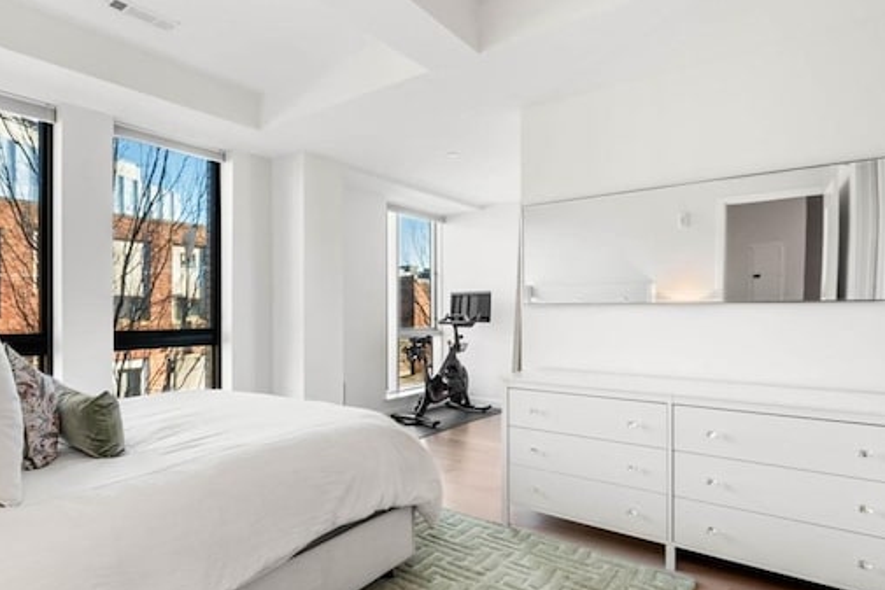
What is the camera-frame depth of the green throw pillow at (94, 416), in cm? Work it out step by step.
Edges: (104, 391), (104, 458)
Real size across the line of sight ≈ 21.5 cm
Size in the image = 458 - 391 = 67 px
Focal length ≈ 530 px
Distance = focal length · real size / size in the image = 530 · 21.5 / 67 = 170.1 cm
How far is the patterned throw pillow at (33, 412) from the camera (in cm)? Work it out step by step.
Edges: (8, 344), (27, 469)
Real size across the line of sight ≈ 38.8 cm
Size in the image = √((27 - 8)² + (469 - 344)²) = 126 px
Distance = focal length · real size / size in the image = 530 · 38.8 / 126 = 163.2 cm
